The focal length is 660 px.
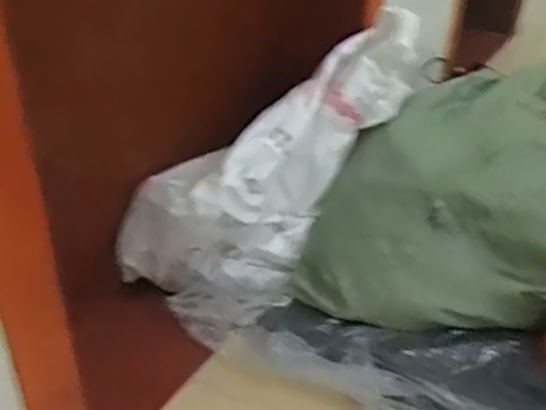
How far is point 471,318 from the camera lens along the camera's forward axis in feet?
3.48

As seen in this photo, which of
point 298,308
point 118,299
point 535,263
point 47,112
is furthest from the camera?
point 118,299

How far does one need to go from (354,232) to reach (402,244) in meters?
0.09

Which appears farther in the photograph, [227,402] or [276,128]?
[276,128]

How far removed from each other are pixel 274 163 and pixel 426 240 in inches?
11.38

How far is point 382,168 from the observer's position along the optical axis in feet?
3.96

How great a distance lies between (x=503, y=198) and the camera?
109.7 cm

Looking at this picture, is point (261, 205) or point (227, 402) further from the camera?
point (261, 205)

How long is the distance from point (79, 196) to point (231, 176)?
25.0 cm

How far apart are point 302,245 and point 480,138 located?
0.37m

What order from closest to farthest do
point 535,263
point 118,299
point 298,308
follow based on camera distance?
1. point 535,263
2. point 298,308
3. point 118,299

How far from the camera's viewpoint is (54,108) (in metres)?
0.90

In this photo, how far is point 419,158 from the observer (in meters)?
1.18

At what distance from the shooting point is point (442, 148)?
3.857 ft

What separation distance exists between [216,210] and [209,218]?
0.02 metres

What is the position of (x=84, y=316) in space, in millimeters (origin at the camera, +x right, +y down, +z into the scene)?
(-371, 220, 1311)

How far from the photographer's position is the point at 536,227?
105.2 cm

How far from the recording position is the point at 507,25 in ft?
7.76

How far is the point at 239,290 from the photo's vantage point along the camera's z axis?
123.0 centimetres

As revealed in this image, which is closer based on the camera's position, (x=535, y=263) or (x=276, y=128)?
(x=535, y=263)

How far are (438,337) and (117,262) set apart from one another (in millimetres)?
599

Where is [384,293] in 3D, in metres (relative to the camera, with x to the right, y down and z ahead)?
(0.184, 0.146, 1.088)

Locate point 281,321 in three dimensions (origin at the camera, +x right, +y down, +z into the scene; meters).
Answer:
(0.015, 0.198, 1.130)
